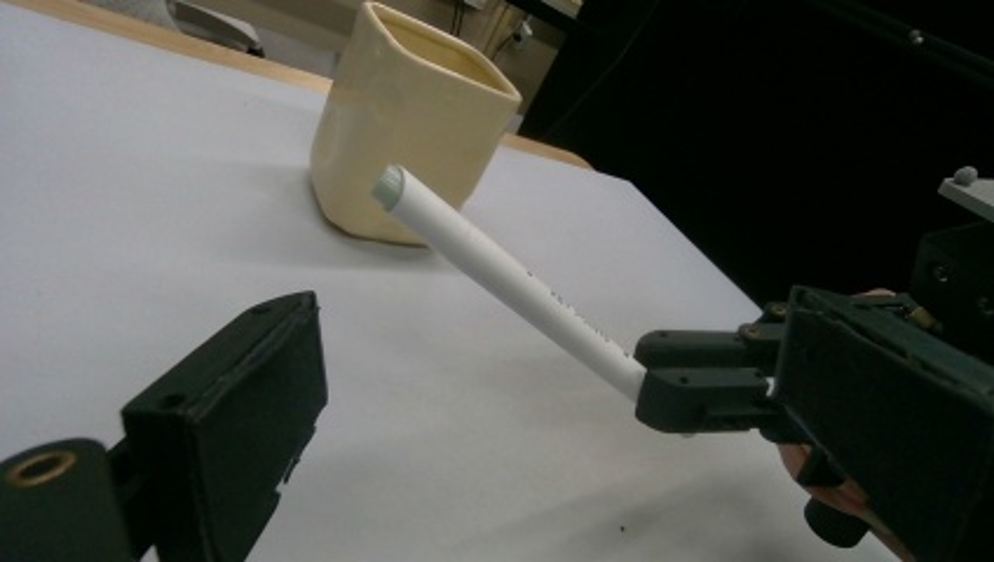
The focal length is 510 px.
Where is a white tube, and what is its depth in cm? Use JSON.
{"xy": [402, 193], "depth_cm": 13.3}
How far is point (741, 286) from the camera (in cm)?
136.2
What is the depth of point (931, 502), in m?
0.063
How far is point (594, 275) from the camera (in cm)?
41.9
